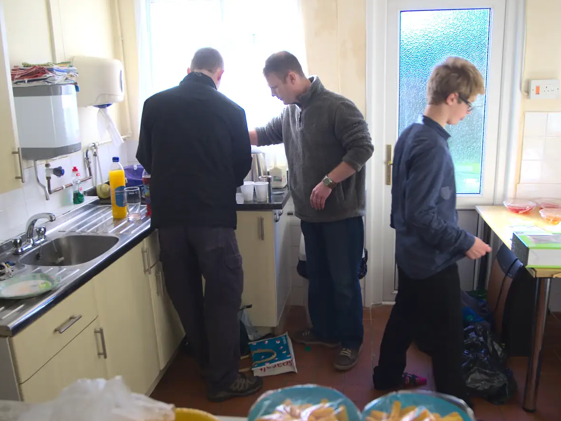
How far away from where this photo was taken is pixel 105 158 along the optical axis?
10.1 feet

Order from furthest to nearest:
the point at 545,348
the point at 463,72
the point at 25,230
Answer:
the point at 545,348
the point at 25,230
the point at 463,72

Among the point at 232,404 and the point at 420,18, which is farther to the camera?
the point at 420,18

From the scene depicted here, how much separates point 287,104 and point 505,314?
5.07ft

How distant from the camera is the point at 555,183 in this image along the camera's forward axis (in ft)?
9.65

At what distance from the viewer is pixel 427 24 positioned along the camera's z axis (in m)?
2.95

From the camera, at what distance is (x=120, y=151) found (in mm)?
3282

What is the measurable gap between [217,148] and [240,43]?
1104 millimetres

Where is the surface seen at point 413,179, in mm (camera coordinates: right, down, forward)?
(487, -115, 1877)

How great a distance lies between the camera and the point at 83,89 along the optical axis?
269cm

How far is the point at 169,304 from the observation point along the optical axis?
8.50 ft

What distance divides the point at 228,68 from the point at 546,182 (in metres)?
1.98

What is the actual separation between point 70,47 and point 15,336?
5.77 feet

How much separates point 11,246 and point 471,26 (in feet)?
8.56

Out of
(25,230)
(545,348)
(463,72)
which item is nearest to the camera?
(463,72)

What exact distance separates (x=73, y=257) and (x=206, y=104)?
0.90 meters

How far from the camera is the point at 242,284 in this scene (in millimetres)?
2368

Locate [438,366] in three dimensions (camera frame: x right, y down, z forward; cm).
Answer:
(65, 64, 209)

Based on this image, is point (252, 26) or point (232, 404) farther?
point (252, 26)

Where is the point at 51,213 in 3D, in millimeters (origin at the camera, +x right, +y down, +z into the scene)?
(-1018, 13, 2348)

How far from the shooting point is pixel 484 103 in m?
2.99

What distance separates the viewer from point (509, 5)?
2.83 metres

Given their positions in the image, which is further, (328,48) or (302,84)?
(328,48)
